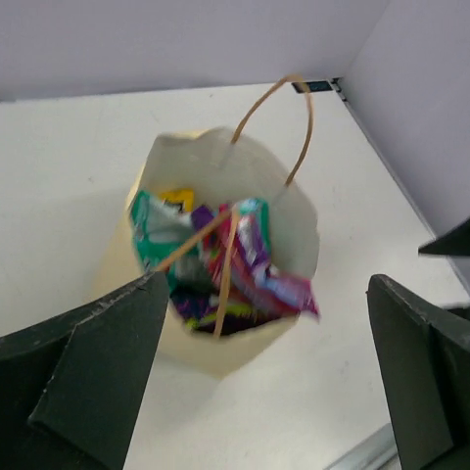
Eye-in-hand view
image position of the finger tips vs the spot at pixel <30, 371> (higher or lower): higher
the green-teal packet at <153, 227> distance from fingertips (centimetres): 32.6
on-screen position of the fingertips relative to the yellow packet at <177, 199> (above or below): below
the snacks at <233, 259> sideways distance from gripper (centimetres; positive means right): -3.6
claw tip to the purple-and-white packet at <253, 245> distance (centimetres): 19.7
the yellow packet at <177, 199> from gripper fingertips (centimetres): 34.7
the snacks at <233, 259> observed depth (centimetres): 33.7
